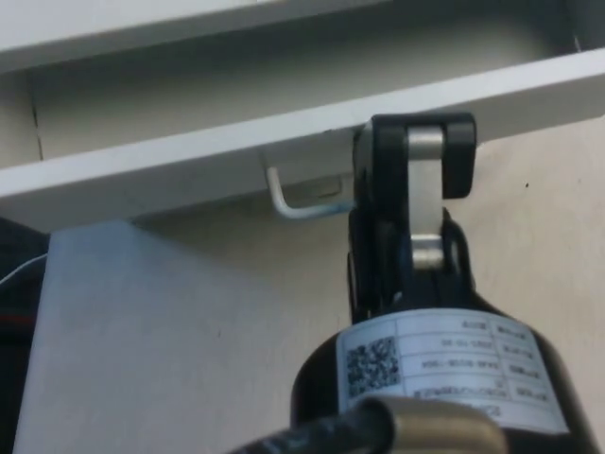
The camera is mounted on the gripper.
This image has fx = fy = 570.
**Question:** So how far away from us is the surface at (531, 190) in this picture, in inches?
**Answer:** 22.7 in

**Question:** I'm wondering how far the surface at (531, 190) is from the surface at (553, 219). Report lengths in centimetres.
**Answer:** 3.5 cm

